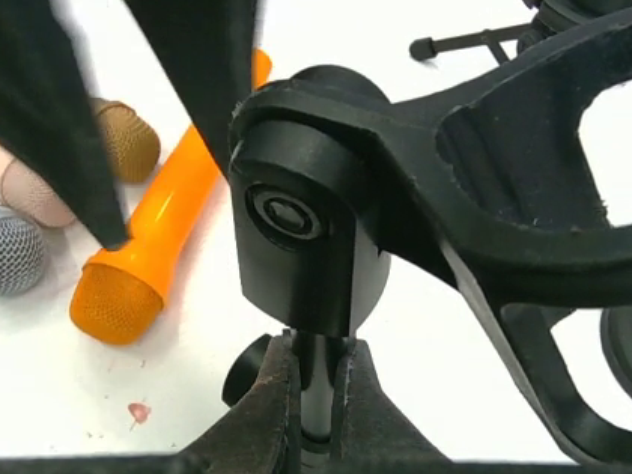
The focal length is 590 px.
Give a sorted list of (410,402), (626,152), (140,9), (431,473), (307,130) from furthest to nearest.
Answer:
1. (626,152)
2. (410,402)
3. (140,9)
4. (307,130)
5. (431,473)

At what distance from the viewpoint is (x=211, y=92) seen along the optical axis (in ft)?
0.651

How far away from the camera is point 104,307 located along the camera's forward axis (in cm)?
31.7

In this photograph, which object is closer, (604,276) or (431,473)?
(431,473)

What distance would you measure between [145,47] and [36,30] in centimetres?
36.1

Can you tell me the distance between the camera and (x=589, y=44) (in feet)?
0.270

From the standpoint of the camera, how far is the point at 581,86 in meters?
0.086

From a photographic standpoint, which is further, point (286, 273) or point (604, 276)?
point (286, 273)

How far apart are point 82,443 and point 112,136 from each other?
18.1 cm

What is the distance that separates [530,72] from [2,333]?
34.8 cm

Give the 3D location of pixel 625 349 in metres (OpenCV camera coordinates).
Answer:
(0.185, 0.067, 0.337)

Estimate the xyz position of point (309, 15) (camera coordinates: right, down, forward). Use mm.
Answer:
(-5, -182, 500)

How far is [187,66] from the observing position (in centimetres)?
20.1

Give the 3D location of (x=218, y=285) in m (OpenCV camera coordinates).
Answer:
(-0.059, 0.030, 0.368)

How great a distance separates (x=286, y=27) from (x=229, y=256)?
0.216 metres

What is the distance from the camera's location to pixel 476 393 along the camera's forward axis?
334mm

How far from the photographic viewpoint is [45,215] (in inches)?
14.22

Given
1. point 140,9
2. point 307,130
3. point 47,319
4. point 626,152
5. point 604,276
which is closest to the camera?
point 604,276

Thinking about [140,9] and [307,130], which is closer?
[307,130]

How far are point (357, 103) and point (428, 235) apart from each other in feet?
0.067

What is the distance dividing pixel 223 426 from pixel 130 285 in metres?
0.243

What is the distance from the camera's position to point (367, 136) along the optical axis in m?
0.079

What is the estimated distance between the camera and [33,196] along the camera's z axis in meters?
0.356
